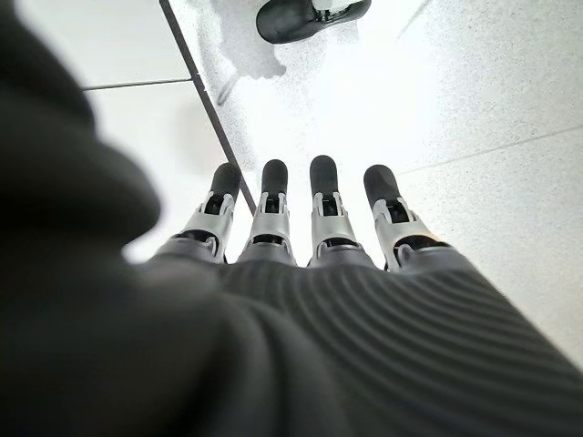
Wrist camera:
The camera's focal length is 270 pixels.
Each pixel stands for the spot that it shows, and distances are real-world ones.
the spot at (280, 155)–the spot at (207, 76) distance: 169 millimetres.
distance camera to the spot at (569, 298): 489 millimetres.
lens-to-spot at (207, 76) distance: 425 millimetres.
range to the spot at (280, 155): 477 millimetres.
